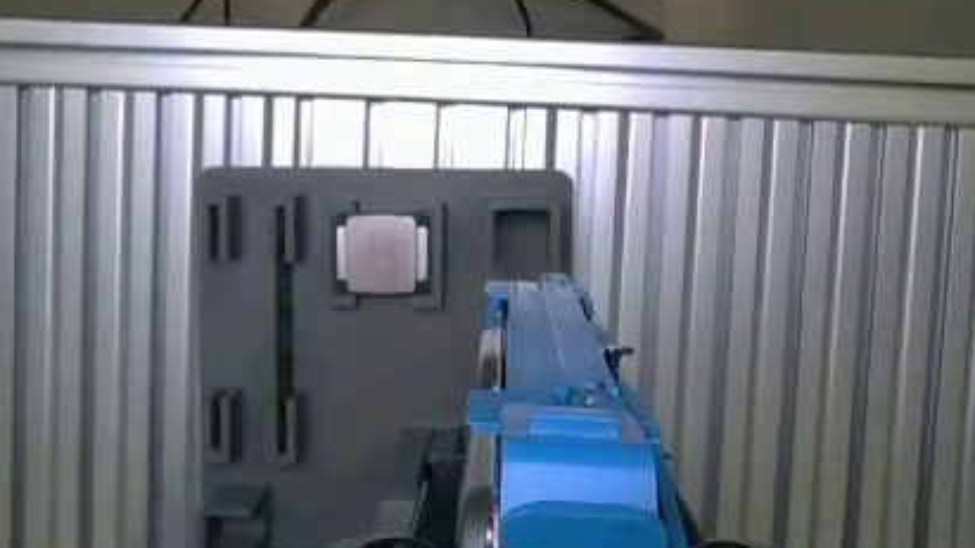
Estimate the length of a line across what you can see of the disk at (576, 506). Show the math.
Actual span ≈ 2.5 cm
Opposite edges: (461, 506), (679, 506)
Apparent span = 679 - 461 = 218 px
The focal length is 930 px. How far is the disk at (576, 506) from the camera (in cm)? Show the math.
Depth = focal length × actual span / apparent span = 930 × 2.5 / 218 = 10.7 cm
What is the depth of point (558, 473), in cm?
10.3
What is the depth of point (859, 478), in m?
0.521
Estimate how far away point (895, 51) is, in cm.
131.1
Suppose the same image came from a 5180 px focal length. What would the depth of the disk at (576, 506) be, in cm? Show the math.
Depth = focal length × actual span / apparent span = 5180 × 2.5 / 218 = 59.4 cm
